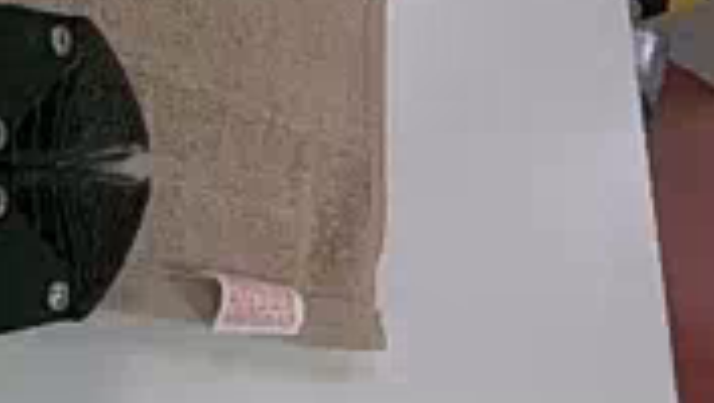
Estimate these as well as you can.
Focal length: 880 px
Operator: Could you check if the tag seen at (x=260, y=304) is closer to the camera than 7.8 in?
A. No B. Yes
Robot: A. No
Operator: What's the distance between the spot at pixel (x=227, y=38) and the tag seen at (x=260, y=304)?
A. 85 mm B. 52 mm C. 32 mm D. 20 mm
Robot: A. 85 mm
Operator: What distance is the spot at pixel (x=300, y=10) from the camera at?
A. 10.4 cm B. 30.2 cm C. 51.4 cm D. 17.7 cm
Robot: B. 30.2 cm
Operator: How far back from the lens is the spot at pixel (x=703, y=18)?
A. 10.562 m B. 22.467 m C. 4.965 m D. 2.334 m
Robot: D. 2.334 m
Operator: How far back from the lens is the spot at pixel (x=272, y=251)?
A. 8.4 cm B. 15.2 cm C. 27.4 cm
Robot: C. 27.4 cm
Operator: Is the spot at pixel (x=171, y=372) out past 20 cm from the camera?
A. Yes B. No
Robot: A. Yes
